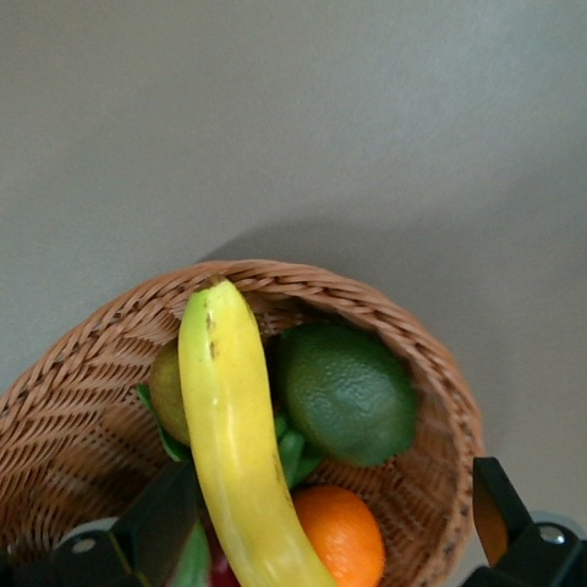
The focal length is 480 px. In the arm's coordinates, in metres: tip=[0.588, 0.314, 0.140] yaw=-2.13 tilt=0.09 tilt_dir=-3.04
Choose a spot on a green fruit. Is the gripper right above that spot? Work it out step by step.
Green fruit: at (341, 384)
Going straight down, the gripper lands at: (333, 393)
Error right in the image ≈ 0.005 m
Error up in the image ≈ 0.004 m
Image right, in the arm's axes = (cos(yaw), sin(yaw)) = (cos(-2.13), sin(-2.13)) = (-0.531, -0.848)
Image up, in the arm's axes = (-sin(yaw), cos(yaw)) = (0.848, -0.531)
Move = error right * image right + error up * image up = 0.005 * (-0.531, -0.848) + 0.004 * (0.848, -0.531) = (0.001, -0.006) m
Goal = tip + move = (0.588, 0.314) + (0.001, -0.006) = (0.589, 0.308) m
Length of the move = sqrt(0.001^2 + (-0.006)^2) = 0.006 m
Lined up (within 0.02 m)? 0.006 < 0.02, so yes
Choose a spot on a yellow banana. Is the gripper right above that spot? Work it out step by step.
Yellow banana: at (268, 549)
Going straight down, the gripper lands at: (333, 393)
Error right in the image ≈ -0.030 m
Error up in the image ≈ -0.061 m
Image right, in the arm's axes = (cos(yaw), sin(yaw)) = (cos(-2.13), sin(-2.13)) = (-0.531, -0.848)
Image up, in the arm's axes = (-sin(yaw), cos(yaw)) = (0.848, -0.531)
Move = error right * image right + error up * image up = -0.030 * (-0.531, -0.848) + (-0.061) * (0.848, -0.531) = (-0.036, 0.058) m
Goal = tip + move = (0.588, 0.314) + (-0.036, 0.058) = (0.552, 0.372) m
Length of the move = sqrt((-0.036)^2 + 0.058^2) = 0.068 m
Lined up (within 0.02 m)? 0.068 >= 0.02, so no
